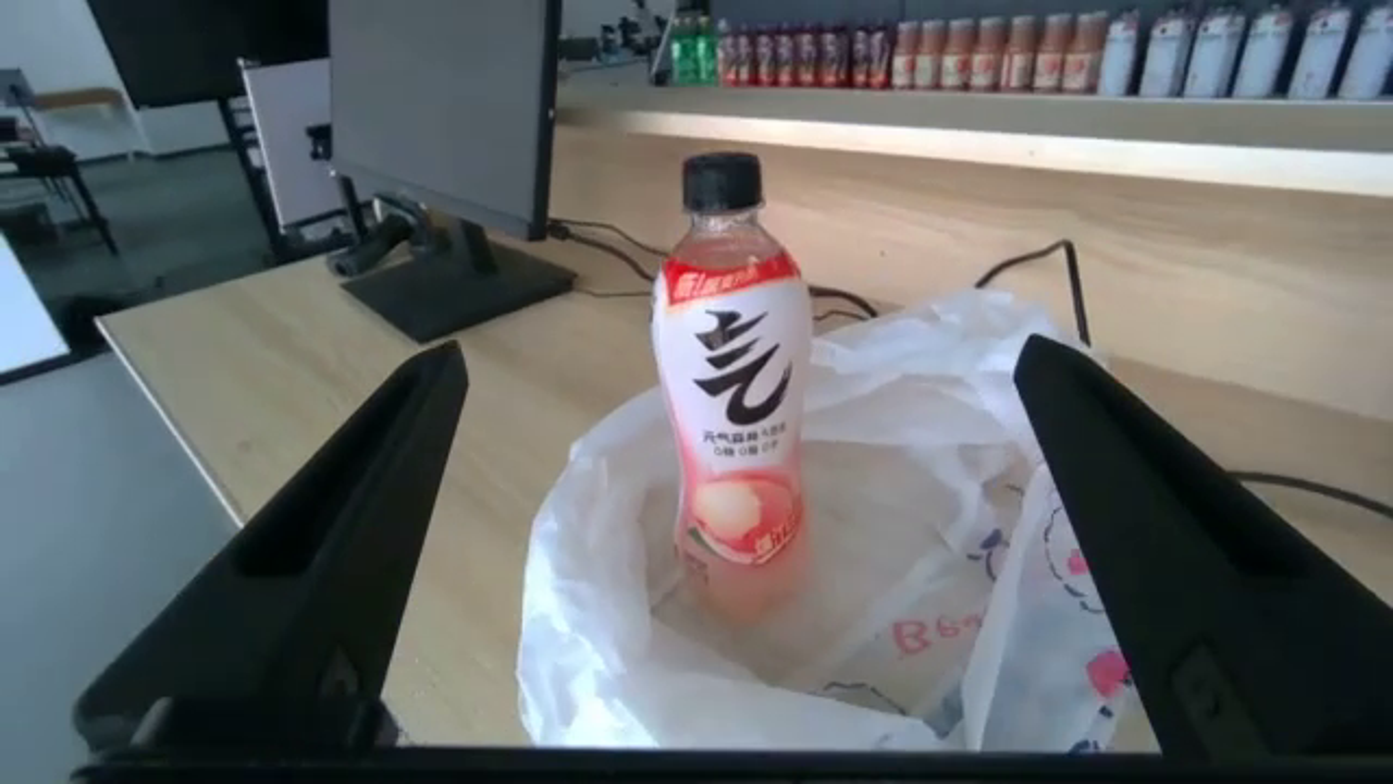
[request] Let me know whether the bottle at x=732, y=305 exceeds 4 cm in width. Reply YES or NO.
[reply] YES
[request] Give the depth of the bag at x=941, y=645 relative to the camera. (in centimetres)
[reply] 30.5 cm
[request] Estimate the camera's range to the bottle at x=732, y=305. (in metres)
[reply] 0.260 m
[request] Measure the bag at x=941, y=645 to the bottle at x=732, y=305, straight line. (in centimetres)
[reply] 17.1 cm
